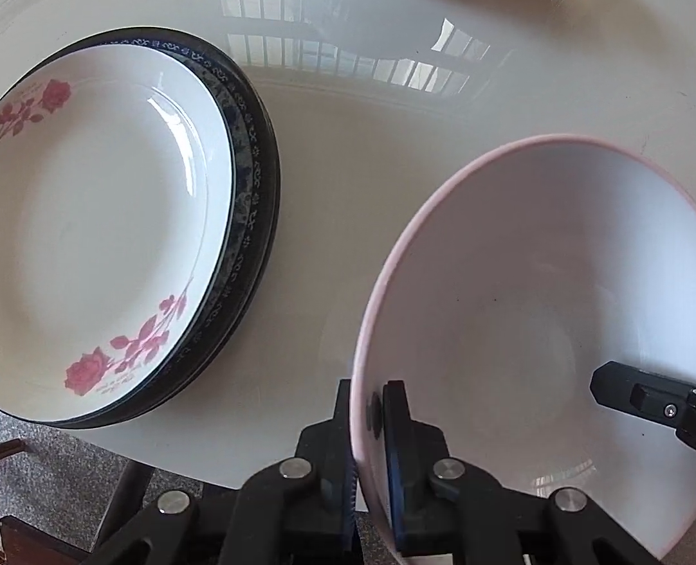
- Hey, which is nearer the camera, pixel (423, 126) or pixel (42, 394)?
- pixel (42, 394)
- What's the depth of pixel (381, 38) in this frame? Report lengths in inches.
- about 7.9 in
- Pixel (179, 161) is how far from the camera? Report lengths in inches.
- about 6.0 in
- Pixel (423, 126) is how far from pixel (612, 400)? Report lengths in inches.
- about 6.3 in
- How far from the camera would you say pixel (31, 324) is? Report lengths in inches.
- about 5.5 in
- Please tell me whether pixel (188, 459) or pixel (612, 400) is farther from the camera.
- pixel (188, 459)
